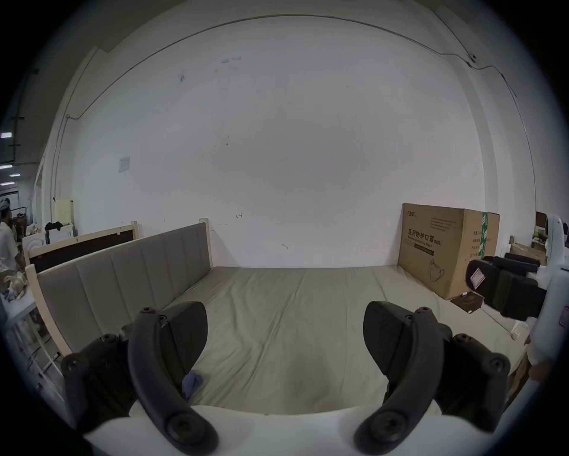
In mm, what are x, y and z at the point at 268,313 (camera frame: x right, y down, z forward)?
(-73, 375, 689)

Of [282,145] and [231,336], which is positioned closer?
[231,336]

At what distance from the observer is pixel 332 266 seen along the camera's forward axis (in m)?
1.210

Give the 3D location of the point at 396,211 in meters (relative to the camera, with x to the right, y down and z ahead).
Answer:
(0.862, -0.133, 1.116)

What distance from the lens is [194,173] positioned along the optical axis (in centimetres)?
115.4

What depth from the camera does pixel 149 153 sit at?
1.139 meters

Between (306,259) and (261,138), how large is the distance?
0.943 metres

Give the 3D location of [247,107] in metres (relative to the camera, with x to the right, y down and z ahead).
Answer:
(-0.287, -0.928, 1.051)

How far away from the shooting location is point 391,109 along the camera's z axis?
973mm

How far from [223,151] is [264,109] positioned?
441 mm

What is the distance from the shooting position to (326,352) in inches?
17.81

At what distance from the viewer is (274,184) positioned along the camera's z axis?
1141 mm

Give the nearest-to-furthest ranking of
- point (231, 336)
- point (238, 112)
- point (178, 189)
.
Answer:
point (231, 336), point (238, 112), point (178, 189)

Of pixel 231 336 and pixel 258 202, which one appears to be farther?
pixel 258 202

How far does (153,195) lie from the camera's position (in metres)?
1.202

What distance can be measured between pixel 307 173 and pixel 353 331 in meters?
0.977

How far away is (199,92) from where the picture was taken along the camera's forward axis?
103.3 cm

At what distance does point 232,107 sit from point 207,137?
309mm

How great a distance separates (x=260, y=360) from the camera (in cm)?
42.3

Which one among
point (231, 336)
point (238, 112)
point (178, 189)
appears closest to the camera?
point (231, 336)

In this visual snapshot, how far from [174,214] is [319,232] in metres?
1.180

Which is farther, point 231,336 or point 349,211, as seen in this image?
point 349,211

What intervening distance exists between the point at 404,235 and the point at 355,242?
41.6cm
